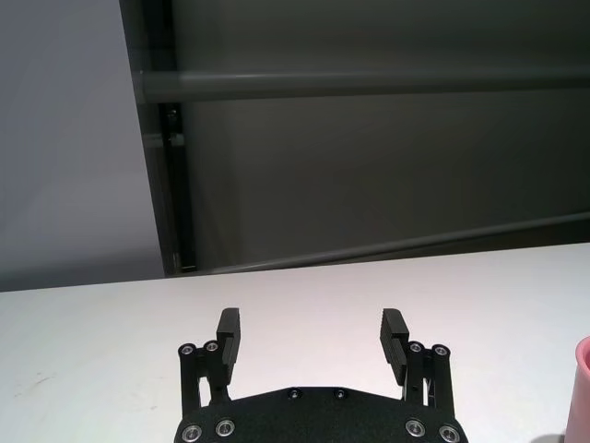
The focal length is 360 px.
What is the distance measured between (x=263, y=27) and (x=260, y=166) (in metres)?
0.296

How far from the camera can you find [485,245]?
2.998ft

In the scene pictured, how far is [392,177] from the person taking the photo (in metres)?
0.945

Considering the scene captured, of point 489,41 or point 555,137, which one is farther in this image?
point 555,137

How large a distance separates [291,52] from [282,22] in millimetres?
61

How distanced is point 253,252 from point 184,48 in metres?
0.486

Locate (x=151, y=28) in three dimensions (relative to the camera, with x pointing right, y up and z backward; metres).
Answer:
(-0.296, 0.406, -0.754)

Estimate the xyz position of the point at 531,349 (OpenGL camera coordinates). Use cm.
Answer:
(20.6, -11.0, -30.8)

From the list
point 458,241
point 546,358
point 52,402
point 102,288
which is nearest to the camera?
point 52,402

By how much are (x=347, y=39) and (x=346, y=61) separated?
4.7 cm

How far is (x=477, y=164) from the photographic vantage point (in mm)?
1008

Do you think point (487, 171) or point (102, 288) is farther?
point (487, 171)

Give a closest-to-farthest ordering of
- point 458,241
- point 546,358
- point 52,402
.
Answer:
point 52,402 < point 546,358 < point 458,241

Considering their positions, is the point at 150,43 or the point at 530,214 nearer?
the point at 150,43

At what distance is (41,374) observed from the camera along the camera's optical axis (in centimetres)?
29.2

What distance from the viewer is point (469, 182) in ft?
3.345

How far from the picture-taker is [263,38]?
2.524ft

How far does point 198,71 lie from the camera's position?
1.857 ft

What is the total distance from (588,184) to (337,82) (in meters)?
1.013

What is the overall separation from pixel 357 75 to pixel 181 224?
20.63 inches

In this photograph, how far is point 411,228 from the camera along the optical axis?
1019 millimetres

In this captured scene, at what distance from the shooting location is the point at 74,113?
40.8 centimetres

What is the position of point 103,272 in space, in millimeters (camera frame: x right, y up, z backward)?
(-250, -69, -477)
